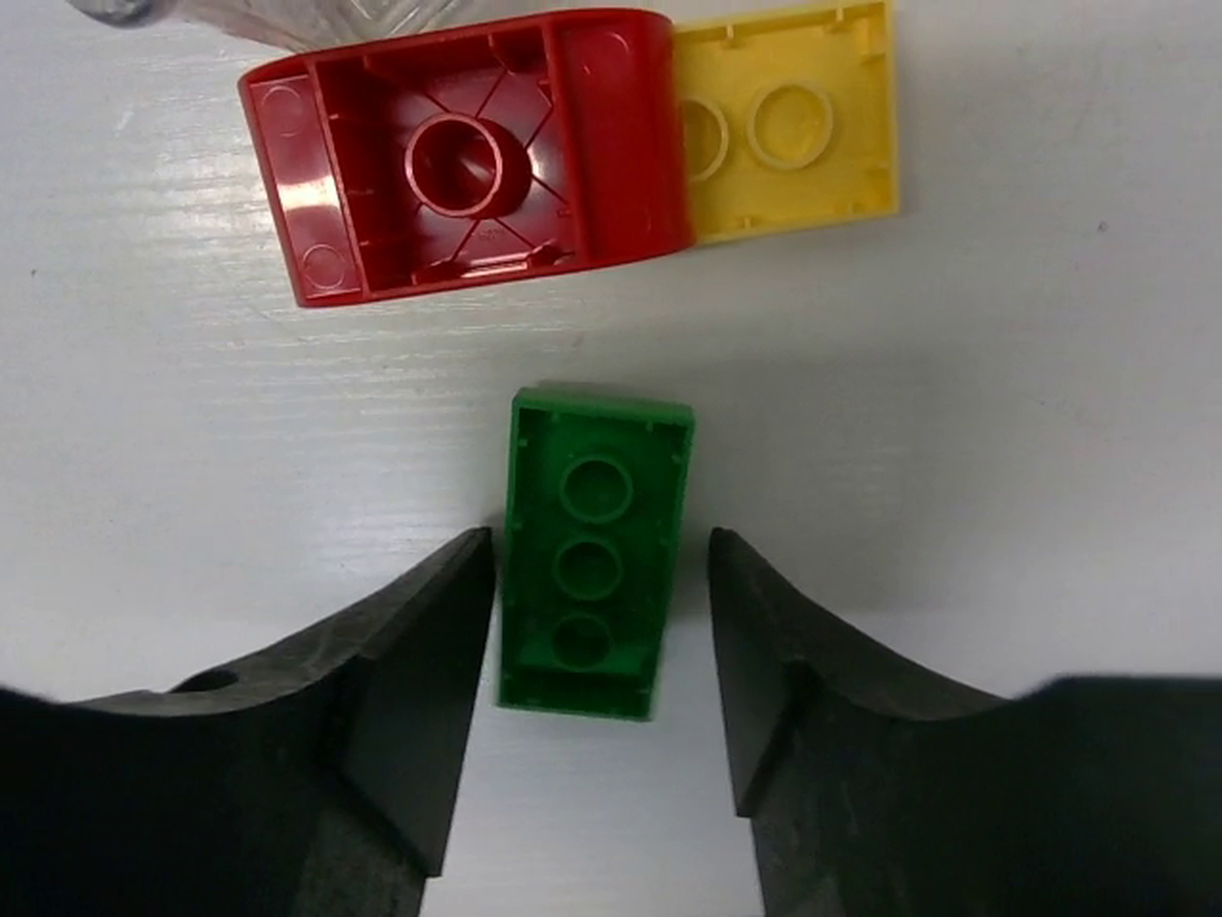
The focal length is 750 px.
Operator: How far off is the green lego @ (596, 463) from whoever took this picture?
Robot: 13.3 cm.
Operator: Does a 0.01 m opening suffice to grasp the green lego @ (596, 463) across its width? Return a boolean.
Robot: False
